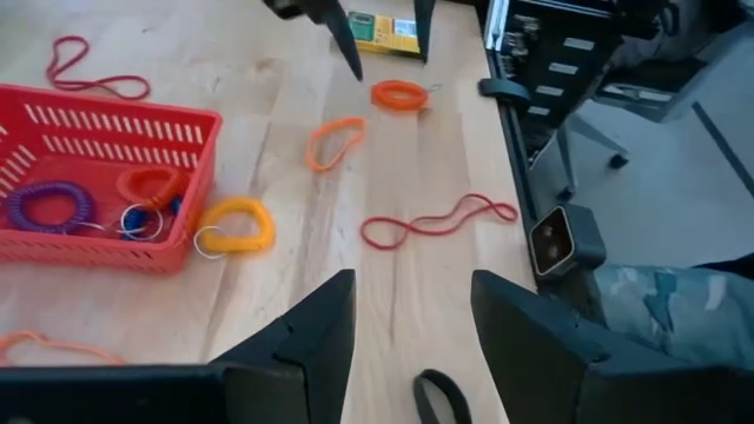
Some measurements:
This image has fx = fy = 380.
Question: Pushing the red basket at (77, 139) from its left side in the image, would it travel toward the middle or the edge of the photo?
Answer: the middle

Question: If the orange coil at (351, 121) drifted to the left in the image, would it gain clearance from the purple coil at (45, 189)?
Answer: no

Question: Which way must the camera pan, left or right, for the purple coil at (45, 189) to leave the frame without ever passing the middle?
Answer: right

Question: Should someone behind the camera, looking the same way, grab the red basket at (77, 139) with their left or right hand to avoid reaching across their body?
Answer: left

